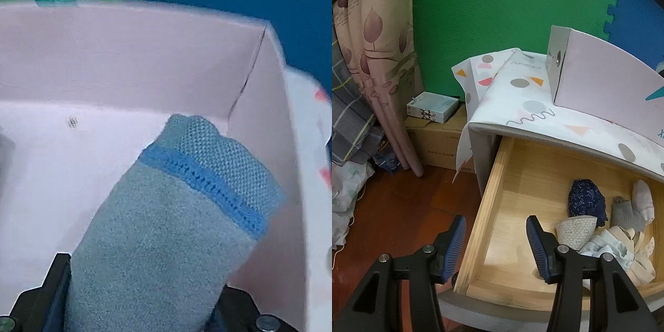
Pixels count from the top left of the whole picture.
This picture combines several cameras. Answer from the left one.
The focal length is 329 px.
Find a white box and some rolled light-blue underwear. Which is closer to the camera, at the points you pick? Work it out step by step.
White box: at (81, 41), depth ≈ 23.3 cm
Rolled light-blue underwear: at (166, 242), depth ≈ 8.8 cm
Depths: 8.8 < 23.3
Closer to the camera: rolled light-blue underwear
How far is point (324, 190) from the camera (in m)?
0.27
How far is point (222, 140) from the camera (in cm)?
9.5
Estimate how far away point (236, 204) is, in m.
0.09
